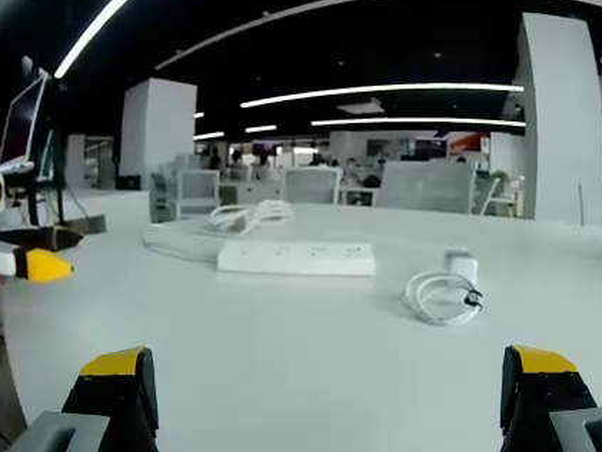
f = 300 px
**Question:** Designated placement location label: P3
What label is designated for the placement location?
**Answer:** P3

**Question:** How far is it from the long flat power strip seen at (x=295, y=258) over to the smooth white desk seen at (x=302, y=354)? Answer in cm. Just the number.
**Answer:** 17.5

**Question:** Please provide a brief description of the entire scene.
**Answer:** The photo shows a pale tabletop holding a white power strip with its cord and a white adapter with a coiled cable. Two black and yellow gripper fingers appear at the lower corners. Behind the table is an open office with chairs, columns, and bright linear ceiling lights.

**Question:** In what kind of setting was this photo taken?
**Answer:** An open-plan office.

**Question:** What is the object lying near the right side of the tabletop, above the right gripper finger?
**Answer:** It is a white charger with a coiled white cable.

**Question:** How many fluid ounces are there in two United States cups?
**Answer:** There are 16 United States fluid ounces in two United States cups.

